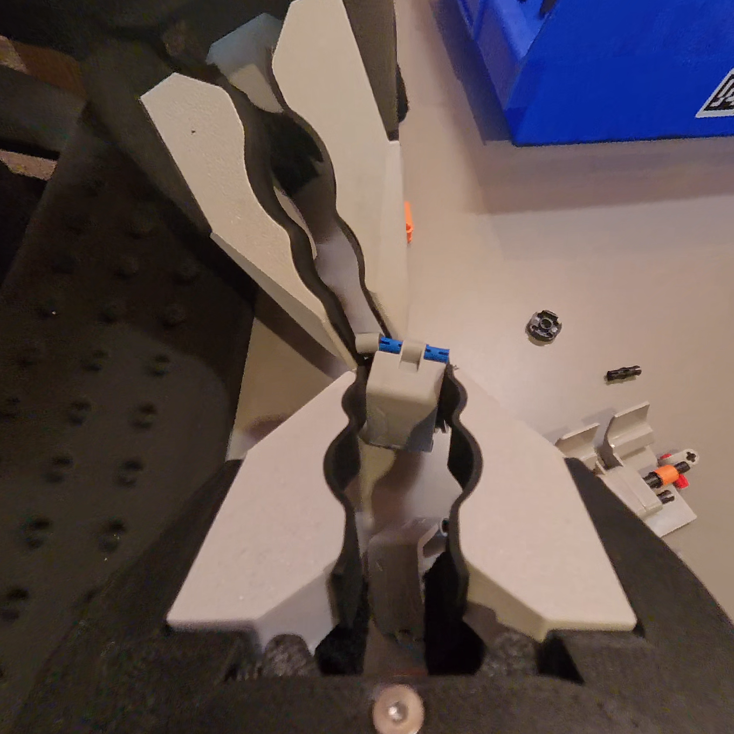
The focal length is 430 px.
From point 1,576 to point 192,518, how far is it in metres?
0.113

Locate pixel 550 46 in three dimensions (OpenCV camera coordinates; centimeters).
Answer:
(9.1, -15.3, 22.2)

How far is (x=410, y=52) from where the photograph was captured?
0.317 m

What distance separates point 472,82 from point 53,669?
1.158 ft

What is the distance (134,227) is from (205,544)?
18.0 centimetres

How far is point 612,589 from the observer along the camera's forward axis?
0.198 ft

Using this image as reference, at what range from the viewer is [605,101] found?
25.5cm

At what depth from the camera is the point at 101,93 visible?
0.478 feet

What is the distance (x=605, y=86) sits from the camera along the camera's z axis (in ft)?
0.808

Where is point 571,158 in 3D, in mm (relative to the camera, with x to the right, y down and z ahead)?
(130, -126, 276)

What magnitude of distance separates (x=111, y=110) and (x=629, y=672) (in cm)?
18.5

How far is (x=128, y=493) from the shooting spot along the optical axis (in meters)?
0.156

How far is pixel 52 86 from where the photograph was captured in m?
0.485

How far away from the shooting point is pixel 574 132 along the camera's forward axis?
0.896 feet

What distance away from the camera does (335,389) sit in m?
0.118

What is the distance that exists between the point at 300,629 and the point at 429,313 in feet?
0.571

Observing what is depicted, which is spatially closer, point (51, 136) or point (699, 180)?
point (699, 180)

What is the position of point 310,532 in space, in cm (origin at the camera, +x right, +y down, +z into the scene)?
(-0.9, 3.0, 7.4)

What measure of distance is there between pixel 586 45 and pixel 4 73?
21.07 inches
